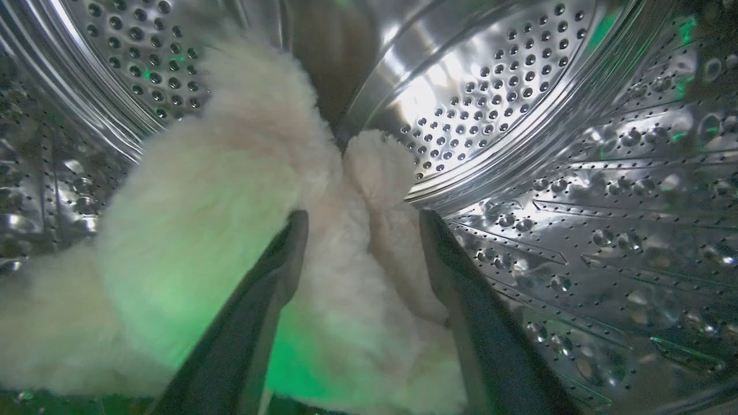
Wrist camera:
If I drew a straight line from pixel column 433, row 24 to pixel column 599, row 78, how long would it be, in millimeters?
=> 166
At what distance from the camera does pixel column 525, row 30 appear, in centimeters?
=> 24.5
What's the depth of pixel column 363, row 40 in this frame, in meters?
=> 0.238
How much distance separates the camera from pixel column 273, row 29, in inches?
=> 8.6
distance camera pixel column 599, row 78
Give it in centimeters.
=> 25.3
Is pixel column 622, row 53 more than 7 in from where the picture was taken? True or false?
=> True.
